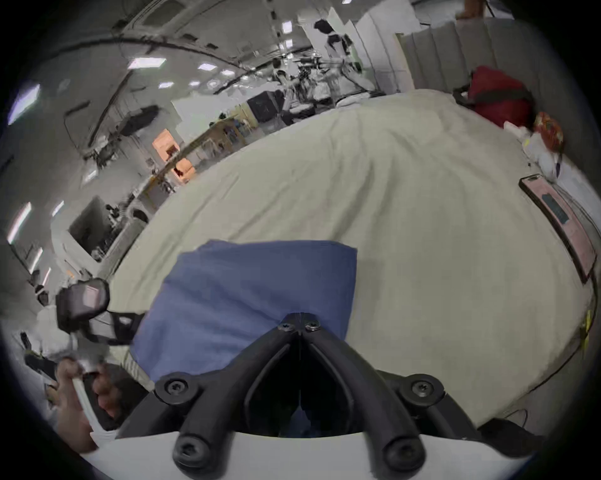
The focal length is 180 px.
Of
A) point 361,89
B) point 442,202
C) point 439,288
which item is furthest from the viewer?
point 361,89

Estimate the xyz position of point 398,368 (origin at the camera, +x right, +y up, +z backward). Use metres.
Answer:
(0.062, -0.082, -0.083)

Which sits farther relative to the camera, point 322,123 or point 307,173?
point 322,123

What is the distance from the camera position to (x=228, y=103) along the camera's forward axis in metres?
6.033

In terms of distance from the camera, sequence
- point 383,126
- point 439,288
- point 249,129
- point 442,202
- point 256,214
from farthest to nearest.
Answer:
point 249,129
point 383,126
point 256,214
point 442,202
point 439,288

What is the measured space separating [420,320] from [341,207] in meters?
0.149

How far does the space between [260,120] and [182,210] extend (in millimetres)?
7992

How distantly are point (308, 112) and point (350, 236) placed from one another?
377.2 cm

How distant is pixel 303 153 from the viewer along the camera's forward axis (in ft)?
1.309

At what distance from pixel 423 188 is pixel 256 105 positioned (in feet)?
27.778

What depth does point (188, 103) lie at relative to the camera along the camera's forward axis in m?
4.912

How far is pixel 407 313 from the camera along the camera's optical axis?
0.341ft

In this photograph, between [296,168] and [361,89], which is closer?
[296,168]

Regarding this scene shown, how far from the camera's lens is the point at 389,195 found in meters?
0.186

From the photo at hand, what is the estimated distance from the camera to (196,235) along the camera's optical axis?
0.342 m

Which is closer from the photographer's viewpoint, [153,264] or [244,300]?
[244,300]

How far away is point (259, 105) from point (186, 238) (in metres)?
8.256

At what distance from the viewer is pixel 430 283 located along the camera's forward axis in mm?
108

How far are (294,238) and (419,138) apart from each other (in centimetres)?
29.4

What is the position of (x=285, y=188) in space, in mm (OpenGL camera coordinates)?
(-25, 89, -299)

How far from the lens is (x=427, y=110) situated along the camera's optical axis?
0.333 m

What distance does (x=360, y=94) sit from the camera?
5.536 ft

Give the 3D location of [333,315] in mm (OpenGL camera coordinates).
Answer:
(25, -57, -124)
